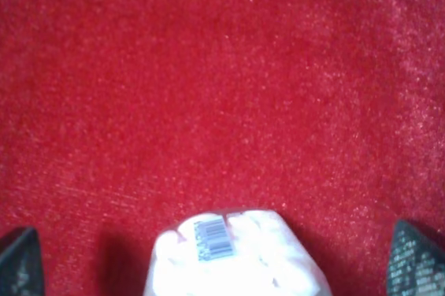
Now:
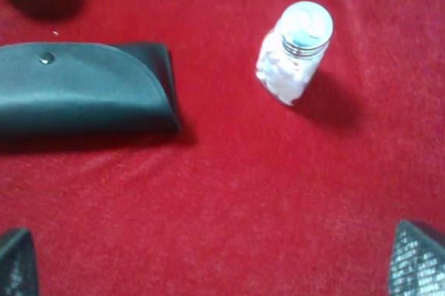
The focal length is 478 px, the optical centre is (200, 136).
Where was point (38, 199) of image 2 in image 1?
out of view
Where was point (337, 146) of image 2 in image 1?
out of view
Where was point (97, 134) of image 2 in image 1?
out of view
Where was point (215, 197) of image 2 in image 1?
out of view
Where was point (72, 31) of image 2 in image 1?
out of view
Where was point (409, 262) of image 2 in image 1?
on the gripper
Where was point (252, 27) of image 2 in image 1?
[146, 121]
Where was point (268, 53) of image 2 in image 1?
out of view
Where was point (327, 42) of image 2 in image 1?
out of view
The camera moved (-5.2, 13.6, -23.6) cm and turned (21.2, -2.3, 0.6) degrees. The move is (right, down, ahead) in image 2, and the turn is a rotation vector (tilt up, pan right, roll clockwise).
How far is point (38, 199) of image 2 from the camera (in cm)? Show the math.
Match in image 1: out of view, so can't triangulate
Depth by eye: about 34.4 cm
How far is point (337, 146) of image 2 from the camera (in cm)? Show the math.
Match in image 1: out of view, so can't triangulate
Depth by eye: about 35.3 cm
